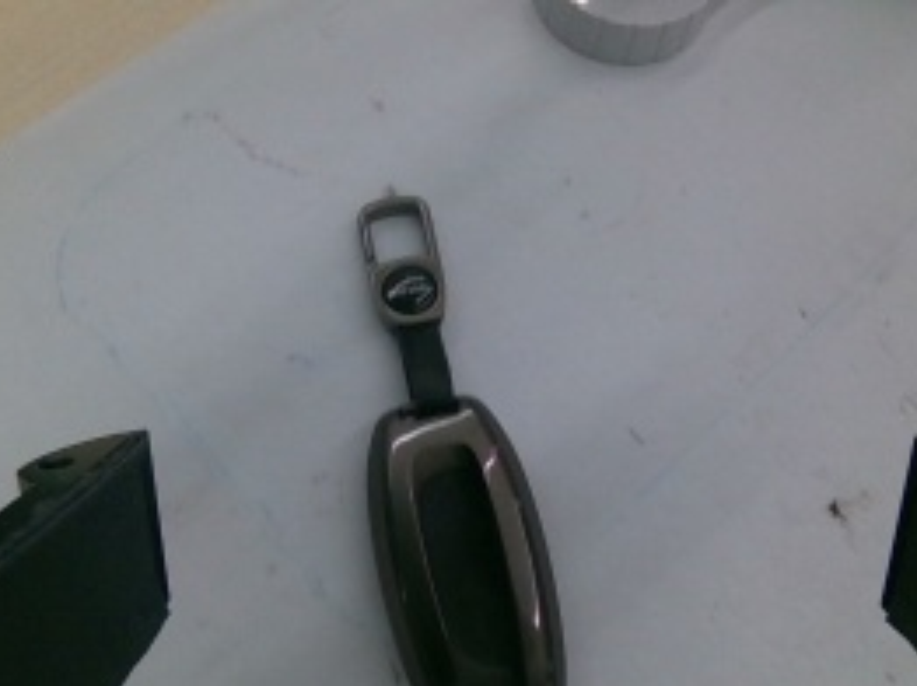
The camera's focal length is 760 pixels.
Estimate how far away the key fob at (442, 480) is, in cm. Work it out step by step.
True size: about 3.7 cm
Edges: (370, 499), (516, 462)
Apparent size = sqrt((516 - 370)^2 + (499 - 462)^2) = 151 px
Distance from the camera = focal length * true size / apparent size = 760 * 3.7 / 151 = 18.6 cm
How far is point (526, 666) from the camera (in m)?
0.175
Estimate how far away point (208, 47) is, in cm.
24.9
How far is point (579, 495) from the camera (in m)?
0.203
